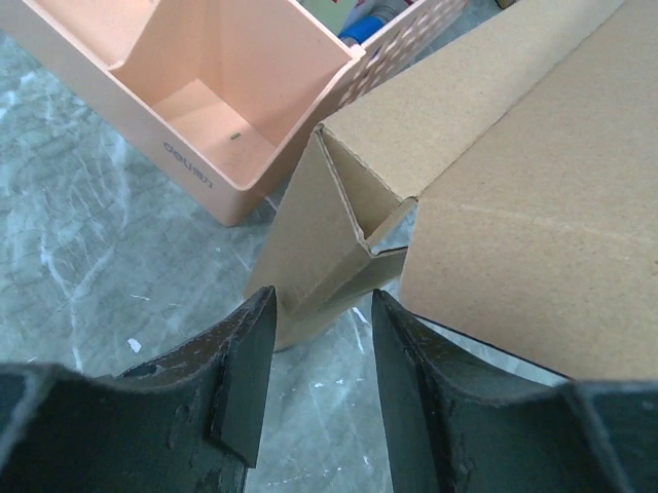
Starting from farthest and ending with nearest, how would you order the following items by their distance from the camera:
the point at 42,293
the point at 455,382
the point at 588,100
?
the point at 42,293 → the point at 588,100 → the point at 455,382

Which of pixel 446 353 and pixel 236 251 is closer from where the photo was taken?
pixel 446 353

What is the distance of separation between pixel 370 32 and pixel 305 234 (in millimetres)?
208

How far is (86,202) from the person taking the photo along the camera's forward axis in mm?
197

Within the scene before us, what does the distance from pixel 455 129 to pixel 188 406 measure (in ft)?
0.312

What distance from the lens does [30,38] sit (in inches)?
7.91

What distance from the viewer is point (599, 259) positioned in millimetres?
74

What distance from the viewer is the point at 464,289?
0.085 meters

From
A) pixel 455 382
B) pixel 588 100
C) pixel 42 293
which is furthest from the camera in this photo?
pixel 42 293

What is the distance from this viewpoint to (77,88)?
20.8cm

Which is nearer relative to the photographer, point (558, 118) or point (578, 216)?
point (578, 216)

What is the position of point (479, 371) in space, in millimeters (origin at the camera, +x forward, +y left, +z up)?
(76, -29, -23)

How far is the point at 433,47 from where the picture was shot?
34.5 cm

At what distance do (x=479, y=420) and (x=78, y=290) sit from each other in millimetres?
186

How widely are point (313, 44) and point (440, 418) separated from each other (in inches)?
6.55

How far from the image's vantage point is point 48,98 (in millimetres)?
209

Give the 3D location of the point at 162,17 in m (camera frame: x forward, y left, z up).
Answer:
(0.182, 0.075, 0.106)

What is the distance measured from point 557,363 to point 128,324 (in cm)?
17.4

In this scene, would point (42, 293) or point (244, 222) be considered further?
point (244, 222)

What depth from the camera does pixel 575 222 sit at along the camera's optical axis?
3.09 inches

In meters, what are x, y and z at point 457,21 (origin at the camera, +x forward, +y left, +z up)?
(0.373, -0.121, 0.213)

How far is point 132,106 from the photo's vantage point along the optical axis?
0.609 ft

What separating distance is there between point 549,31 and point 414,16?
0.090 meters
